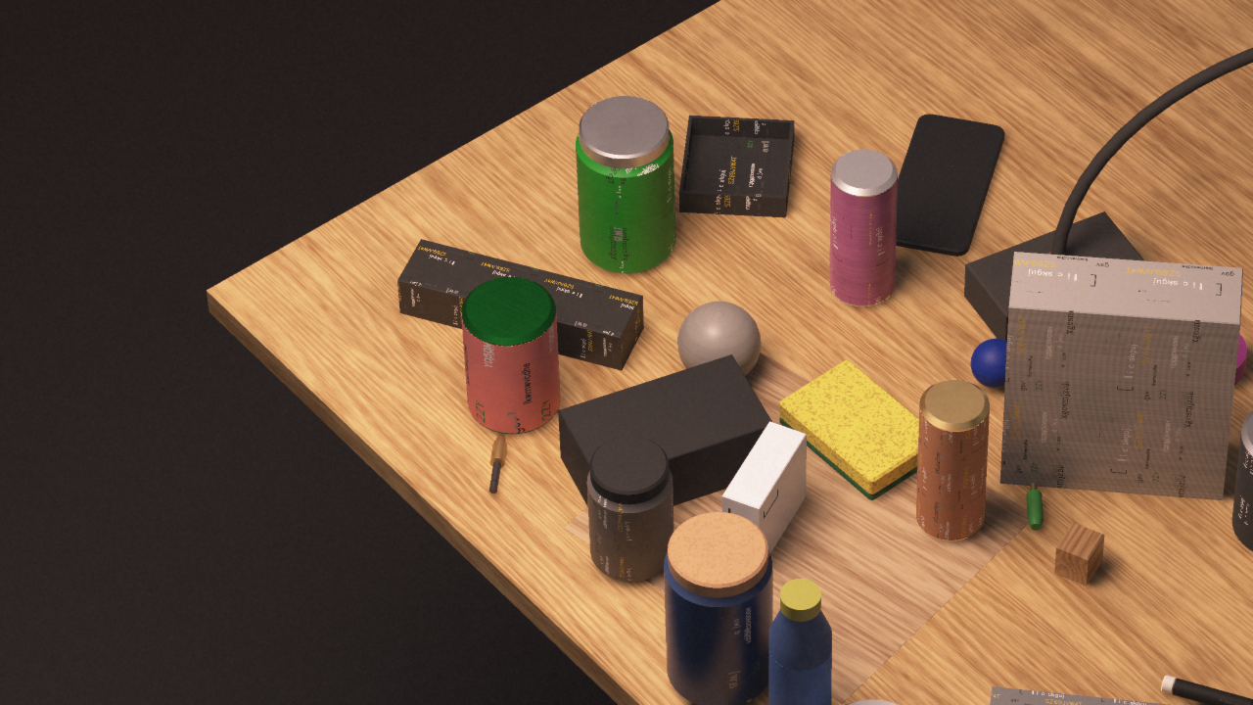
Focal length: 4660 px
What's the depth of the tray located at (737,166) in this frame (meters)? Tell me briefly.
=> Maybe 3.89 meters.
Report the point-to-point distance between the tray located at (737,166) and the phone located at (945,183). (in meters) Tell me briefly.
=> 0.17 meters
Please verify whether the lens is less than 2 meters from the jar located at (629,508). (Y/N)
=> N.
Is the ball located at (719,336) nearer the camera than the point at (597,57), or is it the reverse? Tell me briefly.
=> Looks like the ball located at (719,336).
